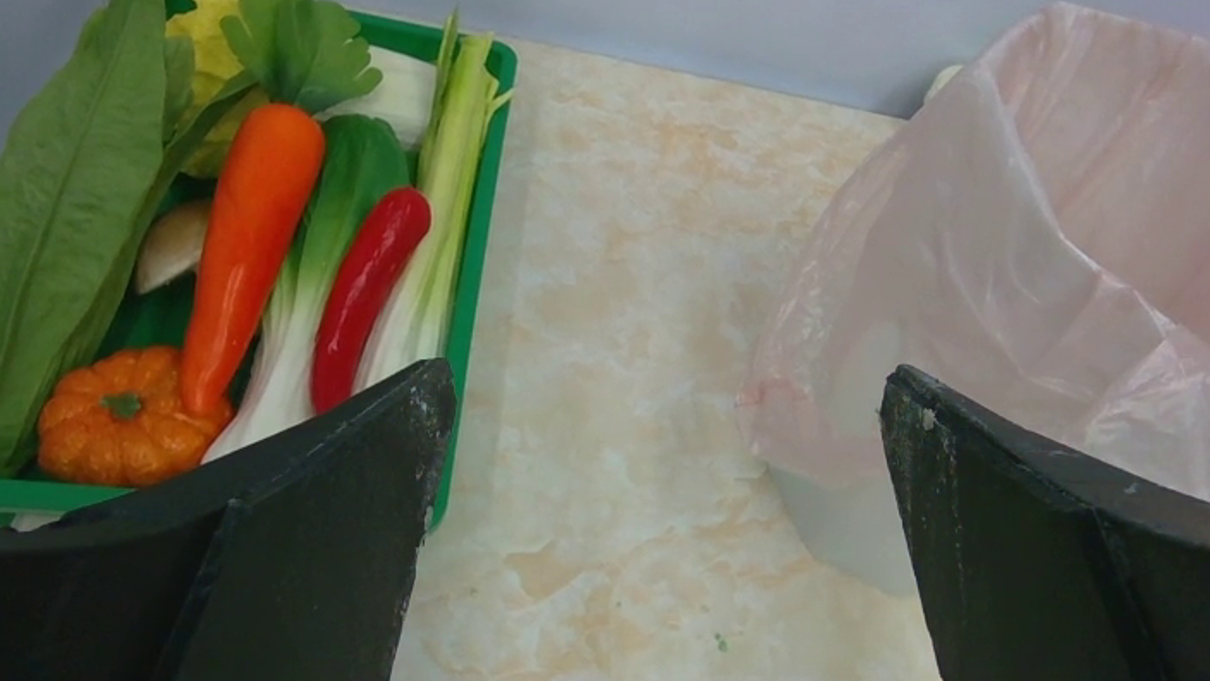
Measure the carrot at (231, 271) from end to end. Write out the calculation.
Physical size ≈ 16.4 cm
Endpoints: (182, 402), (294, 107)
Apparent size = √((294 − 182)² + (402 − 107)²) = 316 px
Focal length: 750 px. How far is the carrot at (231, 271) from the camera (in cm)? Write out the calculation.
Depth = focal length × physical size / apparent size = 750 × 16.4 / 316 = 38.9 cm
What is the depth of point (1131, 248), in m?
0.39
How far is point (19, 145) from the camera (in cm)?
35.2
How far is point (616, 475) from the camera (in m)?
0.45
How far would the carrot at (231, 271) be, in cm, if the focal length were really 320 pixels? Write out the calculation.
Depth = focal length × physical size / apparent size = 320 × 16.4 / 316 = 16.6 cm
